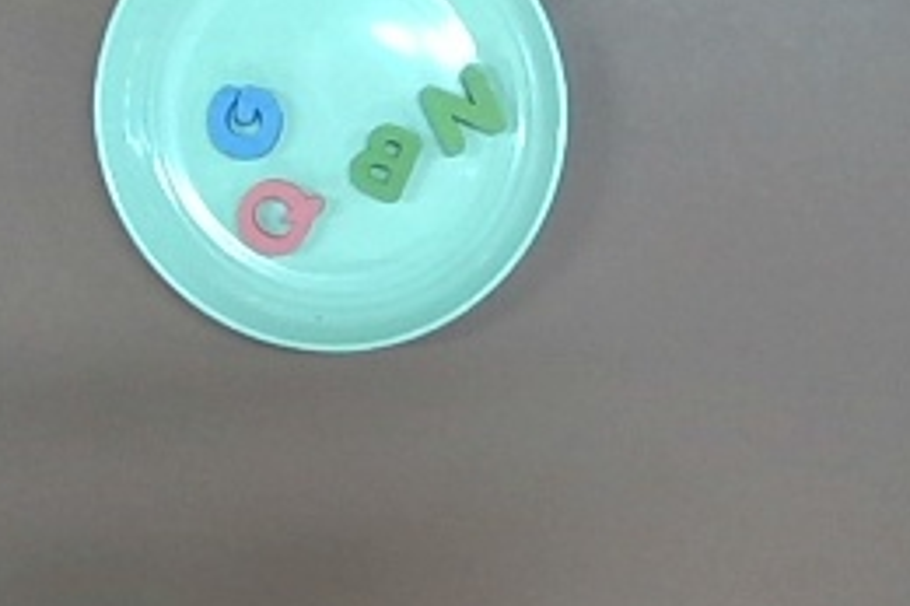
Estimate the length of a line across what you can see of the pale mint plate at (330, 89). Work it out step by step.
Physical span ~ 19.7 cm
Edges: (96, 110), (565, 110)
Span in pixels = 565 - 96 = 469 px
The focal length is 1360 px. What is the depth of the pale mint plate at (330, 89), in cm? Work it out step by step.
Distance = focal length * physical span / span in pixels = 1360 * 19.7 / 469 = 57.1 cm
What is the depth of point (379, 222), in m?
0.60
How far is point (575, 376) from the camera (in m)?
0.61
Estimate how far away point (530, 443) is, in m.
0.62
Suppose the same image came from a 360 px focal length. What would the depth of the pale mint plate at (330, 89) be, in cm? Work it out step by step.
Distance = focal length * physical span / span in pixels = 360 * 19.7 / 469 = 15.1 cm
